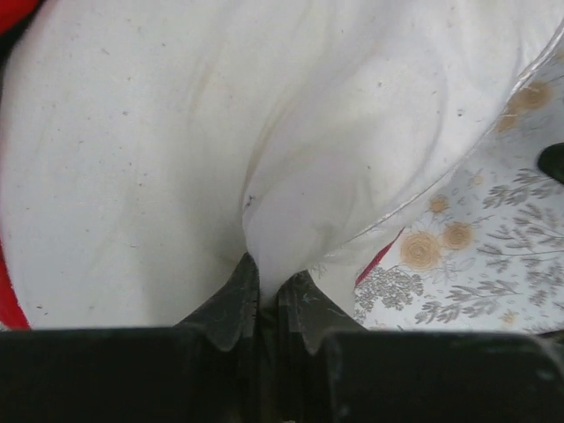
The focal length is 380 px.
**Question:** Which is closer to where the photo was taken from, point [485, 160] or point [259, 63]?
**Answer:** point [259, 63]

**Question:** Which is closer to where the photo was taken from, point [478, 181] or point [562, 151]?
**Answer:** point [562, 151]

**Question:** Estimate depth: point [470, 184]. [mm]
**Answer:** 407

